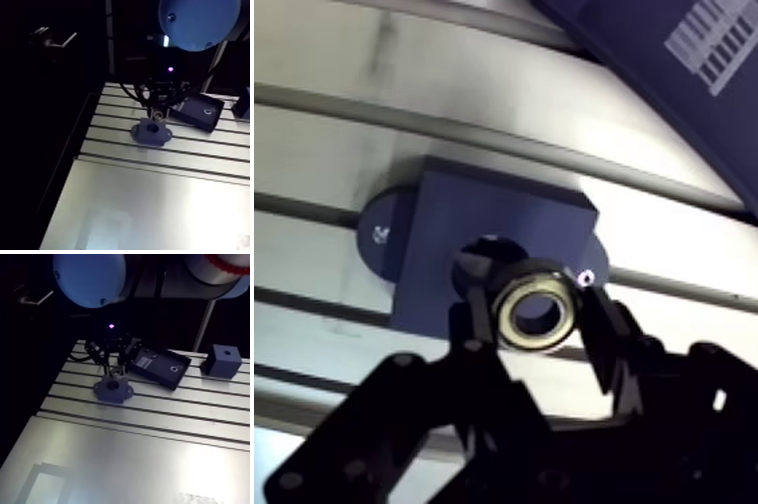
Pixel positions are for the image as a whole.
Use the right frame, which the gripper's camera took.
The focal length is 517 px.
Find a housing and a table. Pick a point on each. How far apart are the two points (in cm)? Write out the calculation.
Housing: pixel (444, 228), depth ~ 20.8 cm
Table: pixel (257, 146), depth ~ 21.5 cm
Difference in the image plane ~ 9.2 cm
Depth difference = 21.5 - 20.8 = 0.7 cm
Distance = sqrt(difference in the image plane**2 + depth difference**2) = sqrt(9.2**2 + 0.7**2) = 9.2 cm
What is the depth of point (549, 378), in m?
0.276
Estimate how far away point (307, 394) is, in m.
0.279
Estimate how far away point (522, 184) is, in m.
0.213
